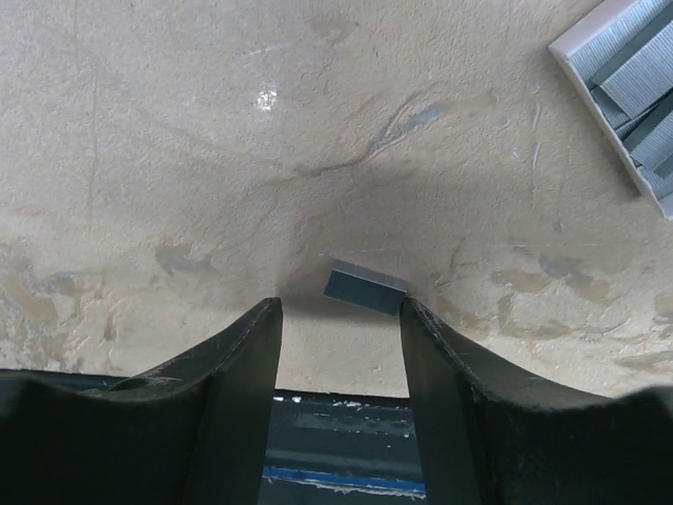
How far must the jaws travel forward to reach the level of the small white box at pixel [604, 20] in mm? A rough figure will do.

around 16 mm

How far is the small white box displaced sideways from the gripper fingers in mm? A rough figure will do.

right 58 mm

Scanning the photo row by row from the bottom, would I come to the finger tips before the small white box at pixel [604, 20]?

yes

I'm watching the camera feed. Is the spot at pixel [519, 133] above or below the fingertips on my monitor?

above

